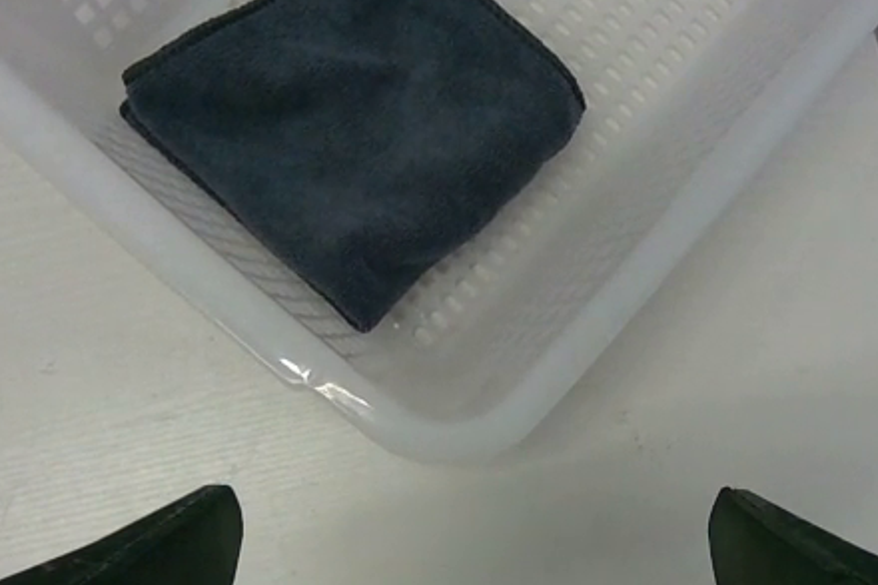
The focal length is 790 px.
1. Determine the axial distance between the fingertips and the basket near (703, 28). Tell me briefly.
0.290 m more.
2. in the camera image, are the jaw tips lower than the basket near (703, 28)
Yes.
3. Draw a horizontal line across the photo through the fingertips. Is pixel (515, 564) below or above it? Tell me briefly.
In the photo, pixel (515, 564) is below the fingertips.
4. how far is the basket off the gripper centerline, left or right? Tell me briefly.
Looks like 0.112 m to the right.
